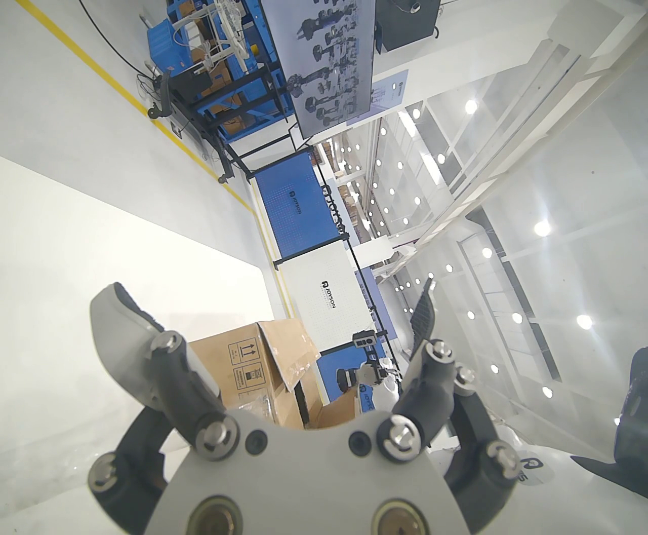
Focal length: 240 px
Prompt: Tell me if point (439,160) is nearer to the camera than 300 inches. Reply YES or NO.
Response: YES

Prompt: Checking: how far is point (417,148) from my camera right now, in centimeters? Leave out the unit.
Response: 520.6

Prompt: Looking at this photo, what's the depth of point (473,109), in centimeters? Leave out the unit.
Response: 378.7

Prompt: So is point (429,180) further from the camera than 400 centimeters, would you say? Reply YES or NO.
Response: YES

